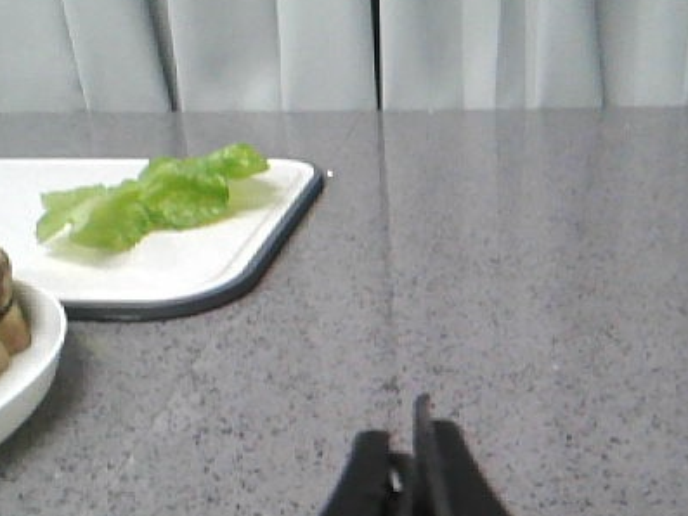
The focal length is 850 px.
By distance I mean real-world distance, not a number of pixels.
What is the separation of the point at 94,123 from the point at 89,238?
37.2cm

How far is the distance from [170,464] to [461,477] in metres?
0.21

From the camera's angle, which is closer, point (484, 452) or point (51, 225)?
point (484, 452)

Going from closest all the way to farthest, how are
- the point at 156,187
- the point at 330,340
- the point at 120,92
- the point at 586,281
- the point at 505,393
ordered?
the point at 505,393 < the point at 330,340 < the point at 586,281 < the point at 156,187 < the point at 120,92

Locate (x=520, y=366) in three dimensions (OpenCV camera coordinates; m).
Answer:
(0.070, 0.043, 0.336)

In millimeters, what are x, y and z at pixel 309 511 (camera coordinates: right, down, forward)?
(-10, 78, 263)

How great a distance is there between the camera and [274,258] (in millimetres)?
460

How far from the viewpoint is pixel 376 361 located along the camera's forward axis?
348mm

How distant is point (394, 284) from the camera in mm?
418

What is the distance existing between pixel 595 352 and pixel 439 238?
0.15 meters

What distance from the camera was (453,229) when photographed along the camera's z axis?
48.5cm

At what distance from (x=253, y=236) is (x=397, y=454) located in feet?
1.22

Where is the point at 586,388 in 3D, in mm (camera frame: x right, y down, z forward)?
(91, 49, 317)

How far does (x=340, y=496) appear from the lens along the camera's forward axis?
93 millimetres

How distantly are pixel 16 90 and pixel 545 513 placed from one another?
70.9 cm

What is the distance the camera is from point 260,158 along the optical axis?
532 millimetres

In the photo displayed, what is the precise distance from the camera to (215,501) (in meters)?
0.27

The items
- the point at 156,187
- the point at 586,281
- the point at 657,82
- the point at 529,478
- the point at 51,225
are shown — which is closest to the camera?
the point at 529,478

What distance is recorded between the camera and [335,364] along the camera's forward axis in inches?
13.67

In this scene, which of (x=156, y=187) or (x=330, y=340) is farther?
(x=156, y=187)

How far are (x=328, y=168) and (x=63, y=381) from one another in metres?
0.31

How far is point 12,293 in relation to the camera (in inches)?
15.56
